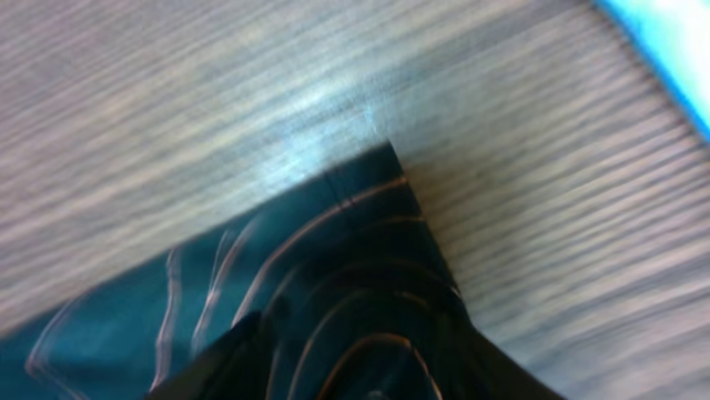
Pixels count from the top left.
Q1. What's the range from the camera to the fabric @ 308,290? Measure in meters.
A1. 0.109 metres.

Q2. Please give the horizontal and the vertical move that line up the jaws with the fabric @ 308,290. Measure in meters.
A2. Left: 0.013 metres and up: 0.000 metres.

